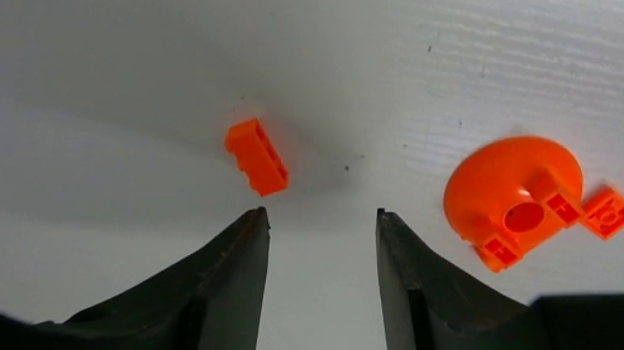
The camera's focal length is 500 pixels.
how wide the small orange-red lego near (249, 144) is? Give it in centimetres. 1.2
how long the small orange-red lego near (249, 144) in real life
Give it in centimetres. 2.5
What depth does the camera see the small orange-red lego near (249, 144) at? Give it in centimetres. 15.2
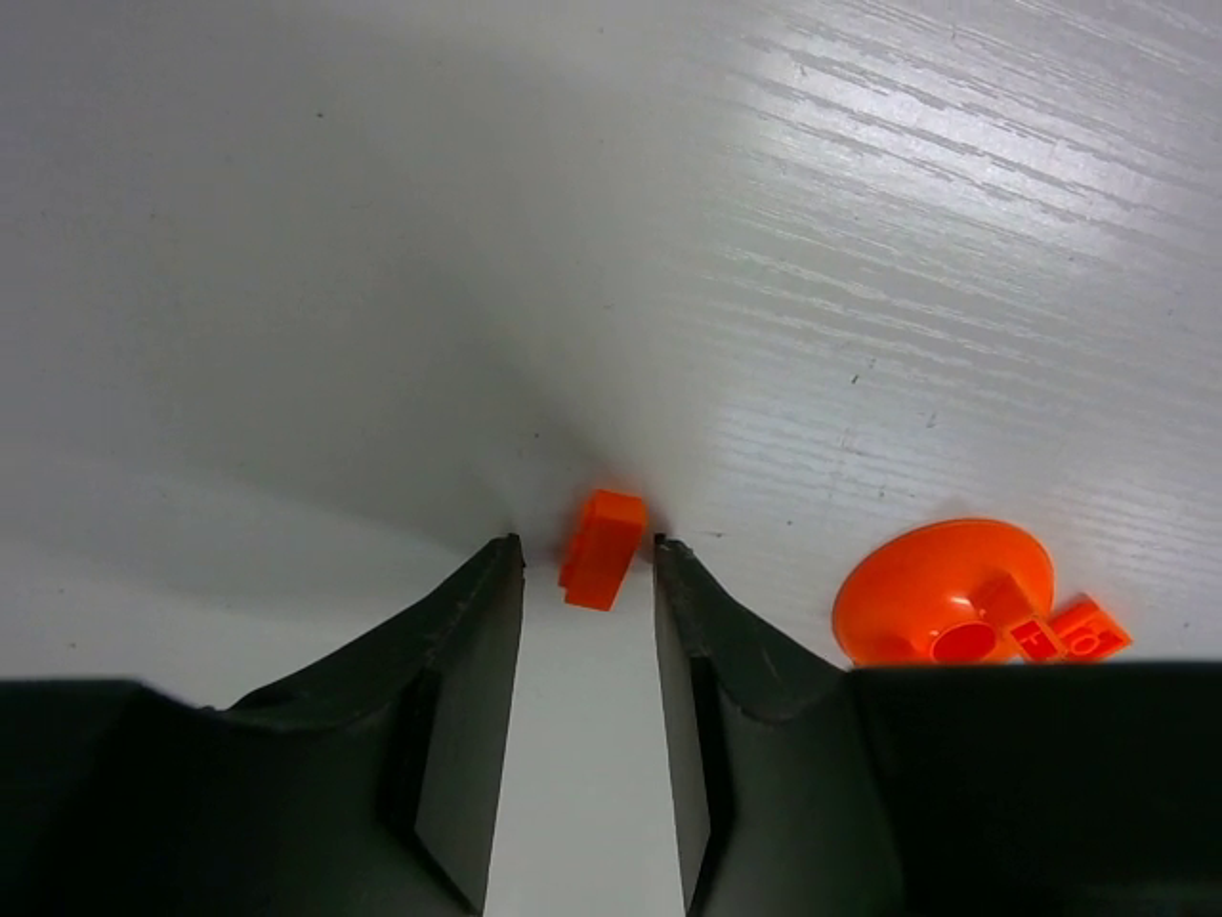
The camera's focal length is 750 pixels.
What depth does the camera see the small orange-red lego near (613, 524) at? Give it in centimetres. 13.7
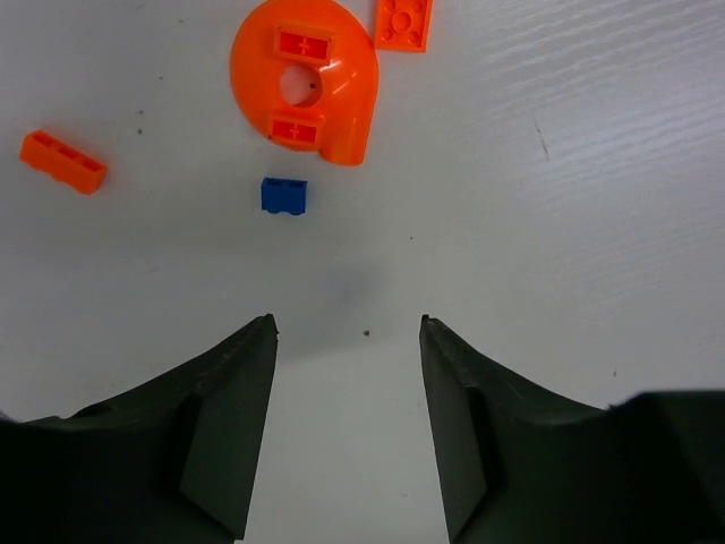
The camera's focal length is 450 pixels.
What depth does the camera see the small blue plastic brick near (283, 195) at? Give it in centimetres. 15.7
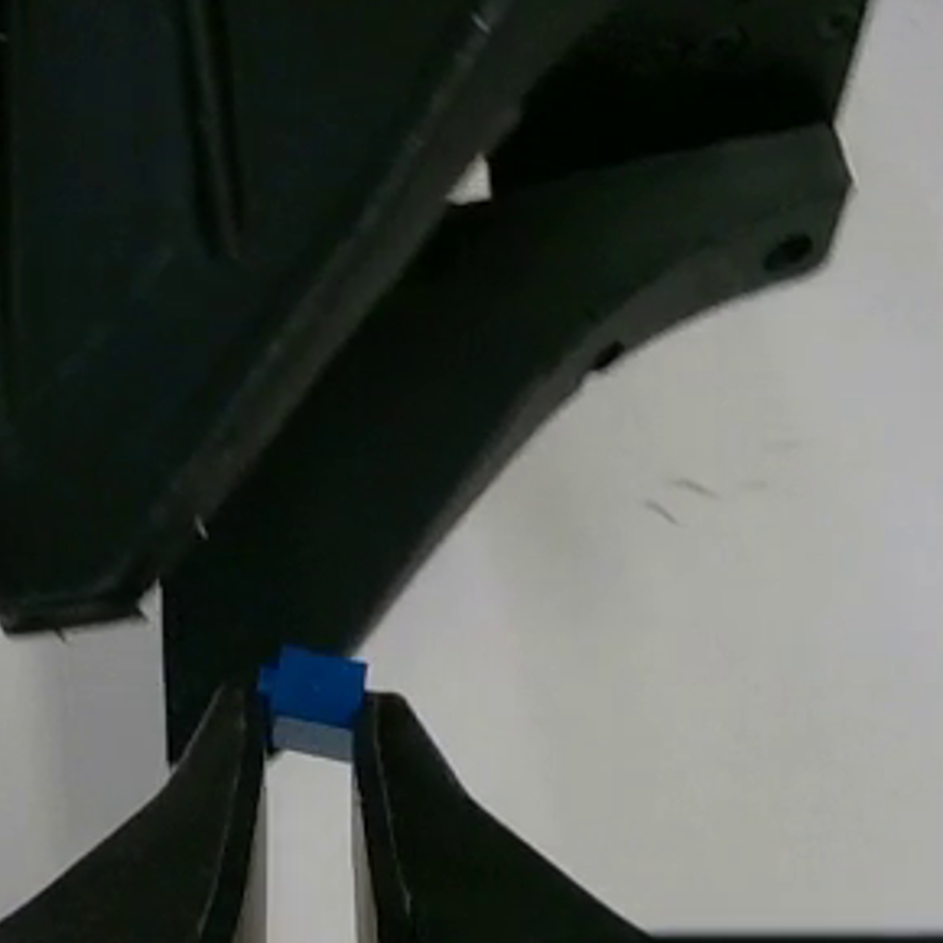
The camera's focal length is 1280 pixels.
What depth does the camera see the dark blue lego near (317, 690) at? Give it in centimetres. 13.8
